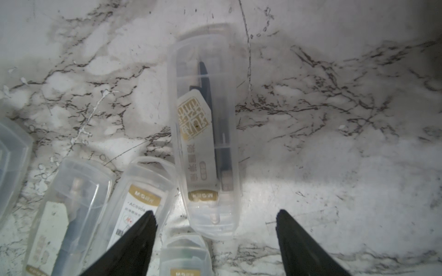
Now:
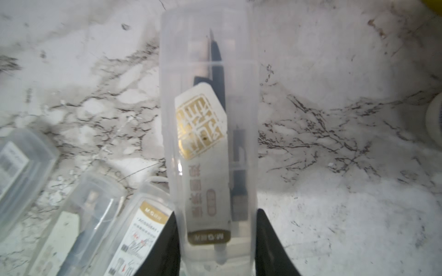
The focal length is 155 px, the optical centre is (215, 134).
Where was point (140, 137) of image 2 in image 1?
[120, 114]
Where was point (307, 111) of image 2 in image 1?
[316, 65]
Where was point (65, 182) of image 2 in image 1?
[48, 170]
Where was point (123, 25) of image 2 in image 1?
out of view
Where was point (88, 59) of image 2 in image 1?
[41, 22]
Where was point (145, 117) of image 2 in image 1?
[123, 90]
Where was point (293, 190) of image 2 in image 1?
[298, 159]
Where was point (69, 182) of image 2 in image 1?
[52, 170]
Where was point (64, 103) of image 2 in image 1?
[26, 82]
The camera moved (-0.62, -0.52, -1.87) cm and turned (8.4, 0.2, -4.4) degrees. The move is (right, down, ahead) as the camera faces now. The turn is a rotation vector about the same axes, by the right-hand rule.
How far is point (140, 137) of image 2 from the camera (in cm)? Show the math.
In image 1: (120, 114)
Lens distortion: small
Corrected for the turn = (120, 114) rotated by (-8.4, -0.2, 4.4) degrees = (121, 130)
Shift in x = 121 - 140 = -19 px
Pixels from centre = 121 - 215 = -94 px
Depth = (focal length * move right - pixels from centre * move ahead) / shift = (155 * (-0.62) - (-94) * (-1.87)) / (-19) = (-96.1 - 175.78) / (-19) = -271.88 / (-19) = 14.3 cm
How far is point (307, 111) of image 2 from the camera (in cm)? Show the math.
In image 1: (316, 65)
Lens distortion: small, but non-square pixels can throw off triangulation
Depth by eye ~ 13.3 cm
